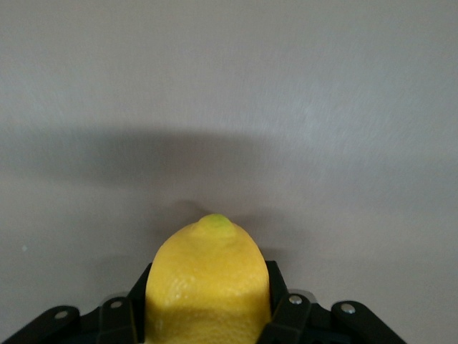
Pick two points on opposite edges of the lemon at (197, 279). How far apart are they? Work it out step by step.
Actual size ≈ 5.4 cm
Edge pixels: (148, 279), (268, 279)
Size in the image = 268 - 148 = 120 px
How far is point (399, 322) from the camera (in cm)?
17.6
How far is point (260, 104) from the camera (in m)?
0.159
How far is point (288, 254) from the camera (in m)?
0.170
